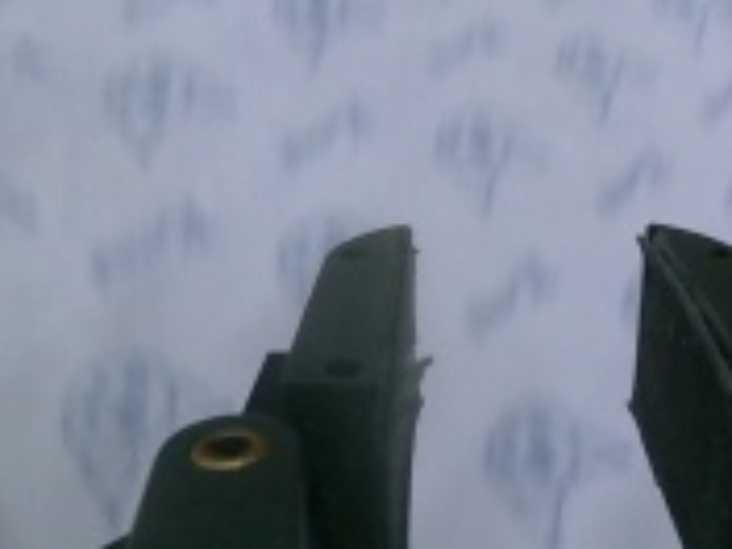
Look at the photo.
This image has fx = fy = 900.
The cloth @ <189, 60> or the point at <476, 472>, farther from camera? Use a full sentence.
Given the cloth @ <189, 60> and the point at <476, 472>, the farther one from the lens is the cloth @ <189, 60>.
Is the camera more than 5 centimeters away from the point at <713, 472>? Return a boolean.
true
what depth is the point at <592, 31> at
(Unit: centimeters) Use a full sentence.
Looking through the camera, the point at <592, 31> is about 25.8 centimeters away.
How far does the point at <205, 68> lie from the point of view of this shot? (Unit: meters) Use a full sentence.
Relative to the camera, the point at <205, 68> sits at a depth of 0.220 meters.
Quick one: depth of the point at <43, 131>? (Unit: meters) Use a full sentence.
The range from the camera to the point at <43, 131> is 0.200 meters.
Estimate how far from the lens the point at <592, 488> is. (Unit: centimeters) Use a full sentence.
Relative to the camera, the point at <592, 488> sits at a depth of 17.6 centimeters.
